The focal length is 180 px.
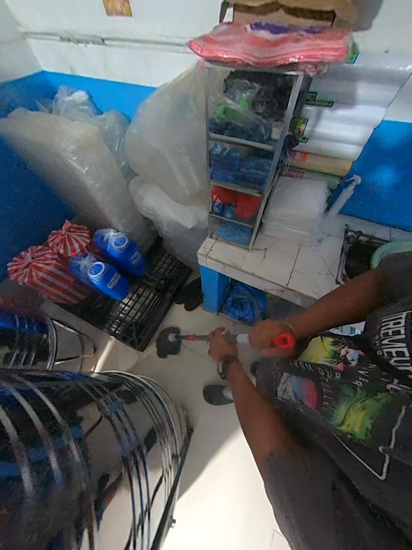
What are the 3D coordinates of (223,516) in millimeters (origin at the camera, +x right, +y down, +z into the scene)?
(111, 1520, 1138)

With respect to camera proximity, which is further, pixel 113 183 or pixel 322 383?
pixel 113 183

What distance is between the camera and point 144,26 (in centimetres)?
89.9

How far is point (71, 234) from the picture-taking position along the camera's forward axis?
1405mm

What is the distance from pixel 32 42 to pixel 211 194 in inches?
59.73

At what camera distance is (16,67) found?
1.169 m

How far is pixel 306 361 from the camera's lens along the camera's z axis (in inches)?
15.04

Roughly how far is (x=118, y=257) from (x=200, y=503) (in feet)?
5.919

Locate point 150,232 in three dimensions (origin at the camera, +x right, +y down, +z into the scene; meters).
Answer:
(-0.502, -0.382, 1.620)

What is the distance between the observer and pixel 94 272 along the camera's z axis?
1.264 metres

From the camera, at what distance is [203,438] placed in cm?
135.8

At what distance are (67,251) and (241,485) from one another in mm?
2112

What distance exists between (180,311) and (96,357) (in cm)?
73.6

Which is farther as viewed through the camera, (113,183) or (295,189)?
(113,183)

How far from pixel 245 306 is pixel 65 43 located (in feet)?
6.527

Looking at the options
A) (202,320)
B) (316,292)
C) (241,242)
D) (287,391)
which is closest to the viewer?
(287,391)

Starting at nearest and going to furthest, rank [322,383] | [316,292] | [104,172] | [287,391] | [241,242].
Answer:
[322,383] < [287,391] < [316,292] < [241,242] < [104,172]

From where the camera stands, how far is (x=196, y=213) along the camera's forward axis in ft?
2.892

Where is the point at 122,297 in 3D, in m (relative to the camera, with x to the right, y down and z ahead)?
(-0.713, 0.196, 1.542)

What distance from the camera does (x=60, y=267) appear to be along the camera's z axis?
1367mm

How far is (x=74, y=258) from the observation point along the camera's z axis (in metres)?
1.329

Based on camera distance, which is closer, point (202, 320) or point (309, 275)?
point (309, 275)

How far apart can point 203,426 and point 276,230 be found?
153.2cm
